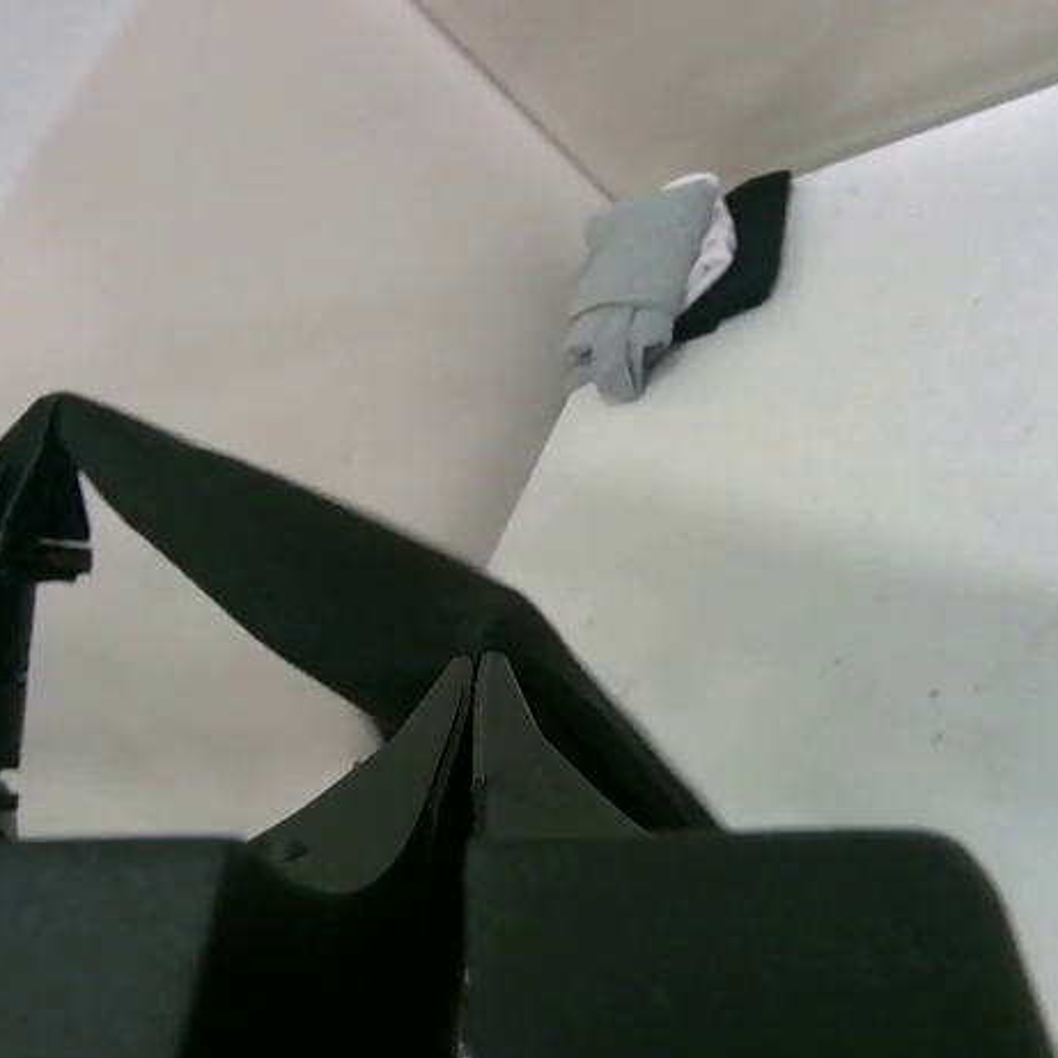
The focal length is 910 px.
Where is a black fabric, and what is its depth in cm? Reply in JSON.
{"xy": [758, 205], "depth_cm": 84.6}
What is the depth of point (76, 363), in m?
0.792
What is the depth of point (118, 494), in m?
0.293
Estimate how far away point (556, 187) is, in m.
1.074
